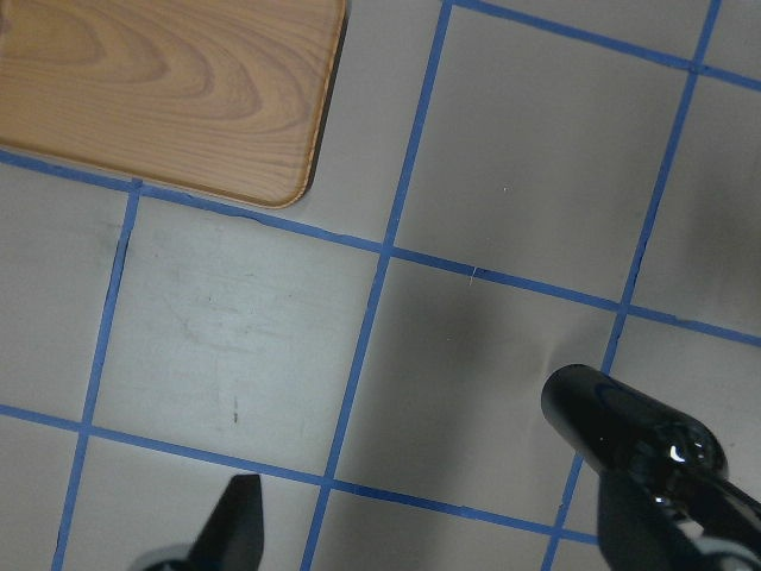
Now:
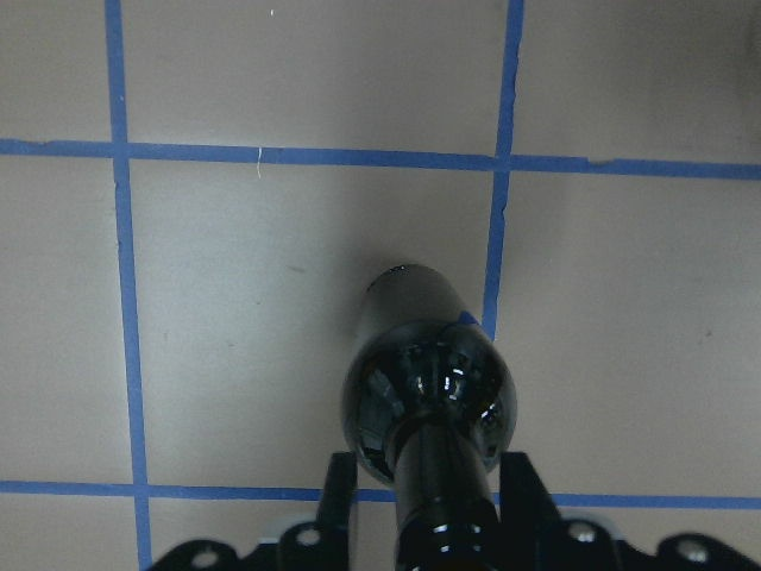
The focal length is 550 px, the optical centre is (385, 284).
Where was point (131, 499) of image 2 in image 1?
[318, 487]
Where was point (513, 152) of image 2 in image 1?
[631, 303]
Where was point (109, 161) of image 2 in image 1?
[377, 255]
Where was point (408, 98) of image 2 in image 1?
[574, 256]
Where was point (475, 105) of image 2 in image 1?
[614, 269]
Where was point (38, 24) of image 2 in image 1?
[358, 164]
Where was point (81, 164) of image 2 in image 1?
[358, 253]
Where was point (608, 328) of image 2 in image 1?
hidden
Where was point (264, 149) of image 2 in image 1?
[477, 268]
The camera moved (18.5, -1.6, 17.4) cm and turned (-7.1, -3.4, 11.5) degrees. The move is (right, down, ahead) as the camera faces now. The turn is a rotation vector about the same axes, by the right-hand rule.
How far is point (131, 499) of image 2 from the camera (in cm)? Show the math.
In image 1: (318, 487)
Lens distortion: small
Corrected for the turn = (318, 487) rotated by (7.1, 3.4, -11.5) degrees = (386, 418)
Disparity in x = 386 - 131 = 255 px
Pixels from centre = 386 - 385 = 1 px
Depth = (focal length * move right - pixels from centre * move ahead) / disparity = (550 * 18.5 - 1 * 17.4) / 255 = (10175 - 17.4) / 255 = 10157.6 / 255 = 39.8 cm
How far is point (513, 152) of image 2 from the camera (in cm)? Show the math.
In image 1: (631, 303)
Lens distortion: small
Corrected for the turn = (631, 303) rotated by (7.1, 3.4, -11.5) degrees = (665, 180)
Disparity in x = 665 - 513 = 152 px
Pixels from centre = 665 - 385 = 280 px
Depth = (focal length * move right - pixels from centre * move ahead) / disparity = (550 * 18.5 - 280 * 17.4) / 152 = (10175 - 4872) / 152 = 5303 / 152 = 34.9 cm
